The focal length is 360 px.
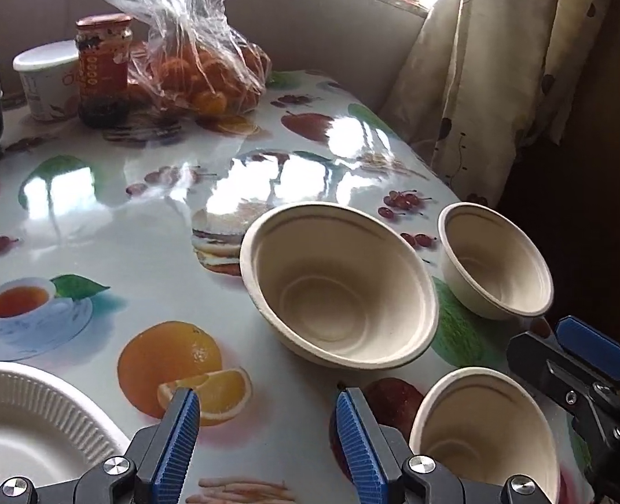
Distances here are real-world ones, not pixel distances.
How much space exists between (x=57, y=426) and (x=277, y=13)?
694 mm

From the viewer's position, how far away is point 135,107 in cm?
38.8

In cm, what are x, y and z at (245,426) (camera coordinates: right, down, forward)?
(-3.5, 9.7, 18.1)

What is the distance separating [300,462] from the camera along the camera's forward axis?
0.576 ft

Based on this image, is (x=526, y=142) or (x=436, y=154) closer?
(x=436, y=154)

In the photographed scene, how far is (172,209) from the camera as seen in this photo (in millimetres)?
285

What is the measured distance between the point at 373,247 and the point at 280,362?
0.11 meters

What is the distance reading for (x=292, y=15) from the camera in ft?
1.89

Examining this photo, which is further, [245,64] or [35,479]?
[245,64]

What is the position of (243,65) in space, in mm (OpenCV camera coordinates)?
(-77, -246, 413)

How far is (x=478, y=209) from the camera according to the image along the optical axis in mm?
331

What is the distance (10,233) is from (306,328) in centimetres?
25.5

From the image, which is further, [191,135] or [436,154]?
[436,154]

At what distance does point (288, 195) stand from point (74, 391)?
255mm

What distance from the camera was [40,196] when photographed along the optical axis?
254mm

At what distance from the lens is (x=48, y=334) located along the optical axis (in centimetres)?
17.7

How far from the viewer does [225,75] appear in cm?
39.3
